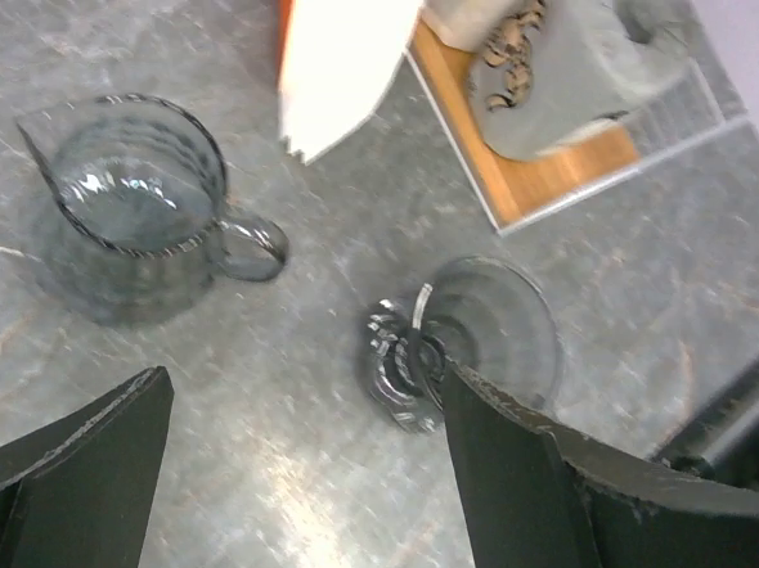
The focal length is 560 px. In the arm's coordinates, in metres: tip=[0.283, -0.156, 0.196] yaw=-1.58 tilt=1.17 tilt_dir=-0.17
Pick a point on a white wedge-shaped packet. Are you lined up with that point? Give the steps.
White wedge-shaped packet: pixel (337, 64)
Where the gripper would land if lowered straight down: (190, 422)
Offset right in the picture: about 0.067 m
Offset up in the picture: about 0.215 m
Picture right, in the arm's axes = (cos(yaw), sin(yaw)) = (cos(-1.58), sin(-1.58)) = (-0.009, -1.000)
Picture up, in the arm's axes = (-sin(yaw), cos(yaw)) = (1.000, -0.009)
Move = offset right * picture right + offset up * picture up = 0.067 * (-0.009, -1.000) + 0.215 * (1.000, -0.009) = (0.214, -0.069) m
Goal = tip + move = (0.283, -0.156) + (0.214, -0.069) = (0.497, -0.225) m
Distance to move = sqrt(0.214^2 + (-0.069)^2) = 0.225 m
Lined up (within 0.02 m)? 0.225 >= 0.02, so no
